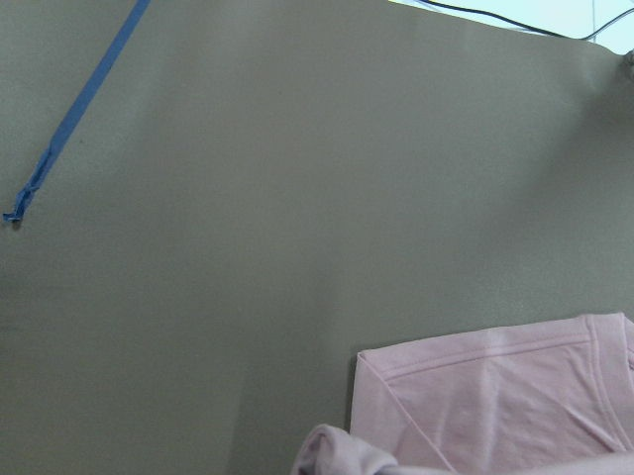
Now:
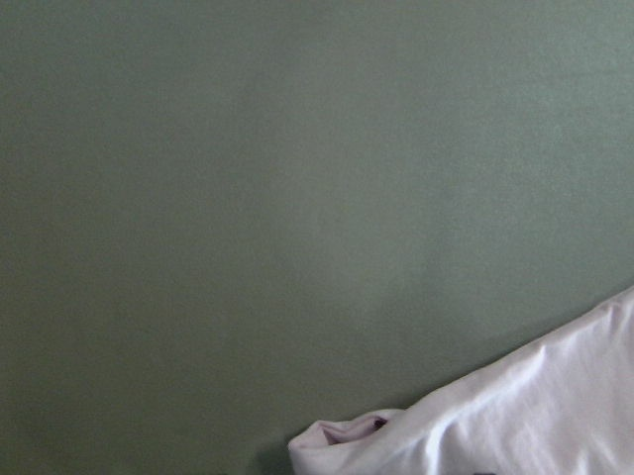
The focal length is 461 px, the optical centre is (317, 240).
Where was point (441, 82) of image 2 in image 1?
out of view
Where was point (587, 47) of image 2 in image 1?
out of view
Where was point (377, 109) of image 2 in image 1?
out of view
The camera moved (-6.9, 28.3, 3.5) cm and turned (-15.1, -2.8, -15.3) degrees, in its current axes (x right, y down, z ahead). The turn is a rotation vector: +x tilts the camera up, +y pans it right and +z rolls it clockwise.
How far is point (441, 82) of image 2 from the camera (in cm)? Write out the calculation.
Same point in image 1: out of view, so can't triangulate
Depth ~ 17.8 cm
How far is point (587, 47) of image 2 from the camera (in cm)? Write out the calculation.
Same point in image 1: out of view, so can't triangulate
Depth ~ 18.7 cm
